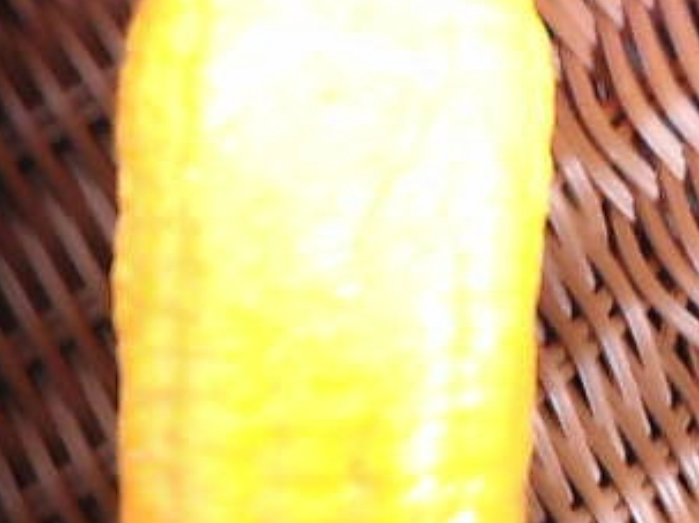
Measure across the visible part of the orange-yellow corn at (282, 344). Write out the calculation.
Physical size ≈ 4.1 cm
Endpoints: (119, 342), (537, 349)
Size in the image = √((537 − 119)² + (349 − 342)²) = 418 px
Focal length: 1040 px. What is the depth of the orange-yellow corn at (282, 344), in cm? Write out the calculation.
Distance = focal length × physical size ÷ size in the image = 1040 × 4.1 ÷ 418 = 10.2 cm
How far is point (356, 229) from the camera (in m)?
0.09
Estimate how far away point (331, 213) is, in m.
0.09
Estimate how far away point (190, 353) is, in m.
0.10
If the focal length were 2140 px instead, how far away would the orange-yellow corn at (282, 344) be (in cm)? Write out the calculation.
Distance = focal length × physical size ÷ size in the image = 2140 × 4.1 ÷ 418 = 21.0 cm
